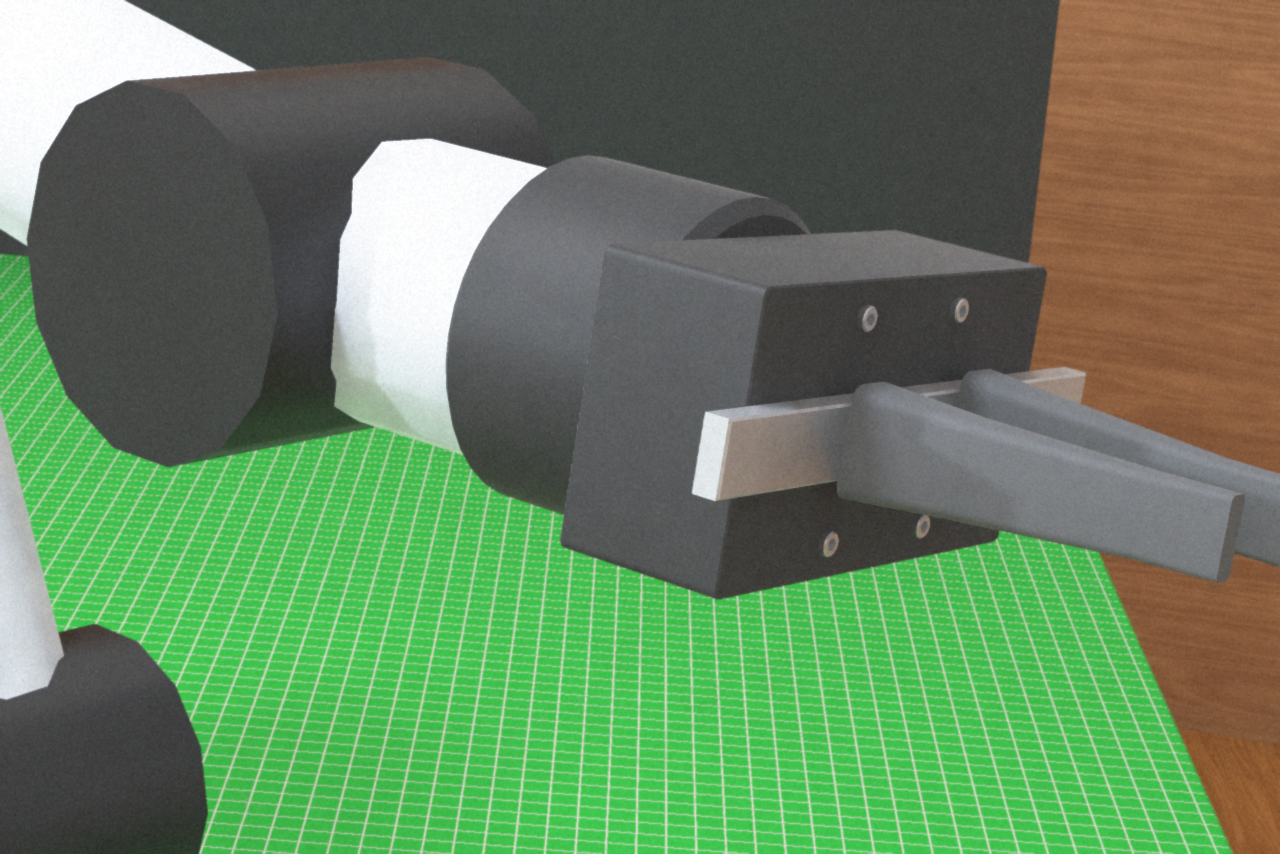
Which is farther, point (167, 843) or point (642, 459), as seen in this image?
point (167, 843)

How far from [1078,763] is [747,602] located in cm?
22.2

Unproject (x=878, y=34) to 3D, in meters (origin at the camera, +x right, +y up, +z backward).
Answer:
(0.151, 0.249, -2.008)

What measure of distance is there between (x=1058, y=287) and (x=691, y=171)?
4.392ft

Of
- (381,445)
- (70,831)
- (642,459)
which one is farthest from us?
(381,445)

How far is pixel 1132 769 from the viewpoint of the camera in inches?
51.56

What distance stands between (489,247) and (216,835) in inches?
22.92

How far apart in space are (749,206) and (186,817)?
30.2 centimetres

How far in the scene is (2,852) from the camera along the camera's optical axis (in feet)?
2.625

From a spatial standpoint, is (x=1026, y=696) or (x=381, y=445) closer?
(x=1026, y=696)

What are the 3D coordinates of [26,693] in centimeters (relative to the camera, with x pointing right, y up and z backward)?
(-16.0, -6.9, -82.5)

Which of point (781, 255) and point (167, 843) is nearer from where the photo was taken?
point (781, 255)

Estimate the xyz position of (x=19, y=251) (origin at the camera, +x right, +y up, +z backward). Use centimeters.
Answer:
(-40.1, 11.4, -204.9)

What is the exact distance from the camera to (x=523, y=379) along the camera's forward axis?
2.025 ft

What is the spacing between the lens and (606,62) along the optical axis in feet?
6.609

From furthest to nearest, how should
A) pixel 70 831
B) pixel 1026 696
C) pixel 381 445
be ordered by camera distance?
1. pixel 381 445
2. pixel 1026 696
3. pixel 70 831

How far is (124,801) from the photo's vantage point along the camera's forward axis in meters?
0.829

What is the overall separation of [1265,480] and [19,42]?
0.315 m

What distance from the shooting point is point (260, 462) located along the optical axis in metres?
1.637

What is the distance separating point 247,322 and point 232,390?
0.016 m

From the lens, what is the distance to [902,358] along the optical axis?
608mm

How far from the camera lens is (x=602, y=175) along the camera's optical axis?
0.634 meters

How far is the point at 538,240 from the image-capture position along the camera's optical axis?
2.040 ft
